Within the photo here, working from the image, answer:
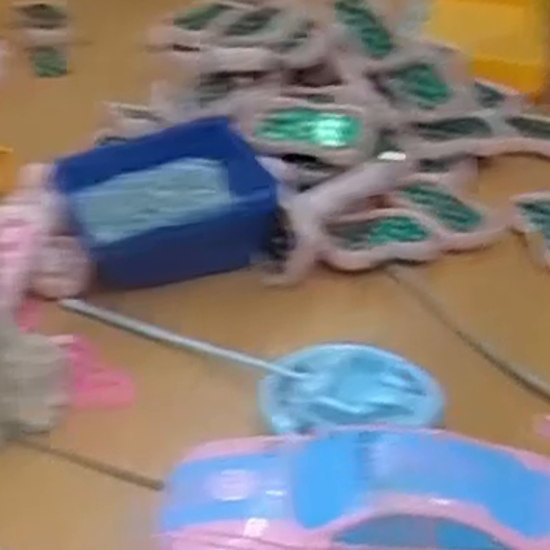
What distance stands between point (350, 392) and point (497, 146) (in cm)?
32.3

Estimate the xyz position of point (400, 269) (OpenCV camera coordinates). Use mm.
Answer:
(85, -4, 748)

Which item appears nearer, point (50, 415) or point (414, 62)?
point (50, 415)

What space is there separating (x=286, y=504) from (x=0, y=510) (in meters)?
0.158

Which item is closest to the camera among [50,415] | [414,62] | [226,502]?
[226,502]

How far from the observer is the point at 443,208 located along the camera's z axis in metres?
0.818

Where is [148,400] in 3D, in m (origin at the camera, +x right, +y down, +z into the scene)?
(-0.081, 0.080, 0.680)

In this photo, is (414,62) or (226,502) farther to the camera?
(414,62)

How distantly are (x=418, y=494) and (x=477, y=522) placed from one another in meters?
0.028

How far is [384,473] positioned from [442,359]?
22.7 cm

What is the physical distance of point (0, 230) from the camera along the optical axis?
2.260ft

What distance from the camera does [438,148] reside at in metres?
0.867

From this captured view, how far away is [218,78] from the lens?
85.5 centimetres

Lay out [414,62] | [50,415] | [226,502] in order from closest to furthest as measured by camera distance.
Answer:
[226,502], [50,415], [414,62]

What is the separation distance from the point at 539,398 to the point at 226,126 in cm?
28.8

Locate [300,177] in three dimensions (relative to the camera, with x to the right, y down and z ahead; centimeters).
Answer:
(1.7, -6.7, 74.4)

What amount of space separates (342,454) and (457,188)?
1.242 ft

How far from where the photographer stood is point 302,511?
48.3 cm

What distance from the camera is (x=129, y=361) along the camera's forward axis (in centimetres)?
68.1

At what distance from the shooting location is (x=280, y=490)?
1.611ft

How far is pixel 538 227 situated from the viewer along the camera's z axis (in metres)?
0.792

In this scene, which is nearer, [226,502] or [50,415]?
[226,502]

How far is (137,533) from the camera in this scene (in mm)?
539
